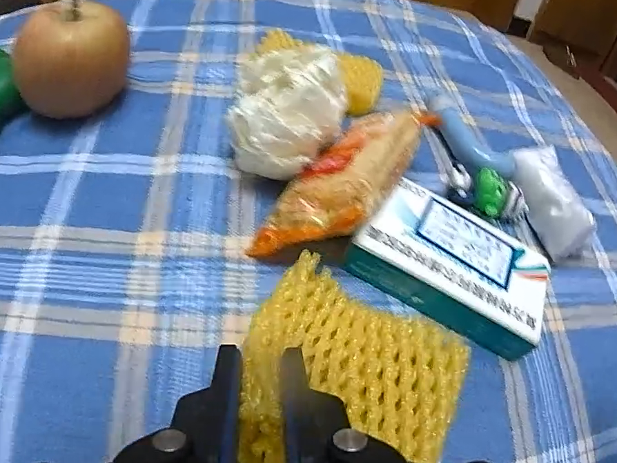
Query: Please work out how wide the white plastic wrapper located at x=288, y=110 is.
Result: 0.052 metres
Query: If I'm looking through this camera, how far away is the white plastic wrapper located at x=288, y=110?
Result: 0.168 metres
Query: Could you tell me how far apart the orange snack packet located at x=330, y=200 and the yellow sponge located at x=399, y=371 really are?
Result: 0.067 metres
